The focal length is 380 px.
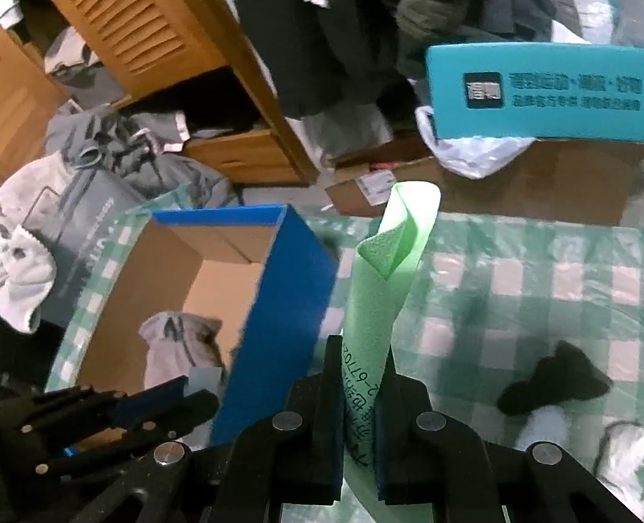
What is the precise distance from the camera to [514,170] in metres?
0.514

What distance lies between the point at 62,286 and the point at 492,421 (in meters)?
0.742

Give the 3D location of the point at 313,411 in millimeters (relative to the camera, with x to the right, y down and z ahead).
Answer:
(-3, 36, 87)

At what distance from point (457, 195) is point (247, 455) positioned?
0.680 metres

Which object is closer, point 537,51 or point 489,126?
point 537,51

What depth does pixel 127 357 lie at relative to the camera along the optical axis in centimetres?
41.1

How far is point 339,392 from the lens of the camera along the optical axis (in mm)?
93

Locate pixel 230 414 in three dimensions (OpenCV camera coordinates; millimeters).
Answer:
(-69, 112, 257)

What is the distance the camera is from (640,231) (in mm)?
257

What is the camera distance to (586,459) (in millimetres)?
219

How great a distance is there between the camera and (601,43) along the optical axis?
329 mm

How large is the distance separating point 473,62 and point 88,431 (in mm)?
526

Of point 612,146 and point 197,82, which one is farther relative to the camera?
point 197,82

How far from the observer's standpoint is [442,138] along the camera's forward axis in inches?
19.52

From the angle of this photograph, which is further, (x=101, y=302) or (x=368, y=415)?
(x=101, y=302)

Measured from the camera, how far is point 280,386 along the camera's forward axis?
0.317m

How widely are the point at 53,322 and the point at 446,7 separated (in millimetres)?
849
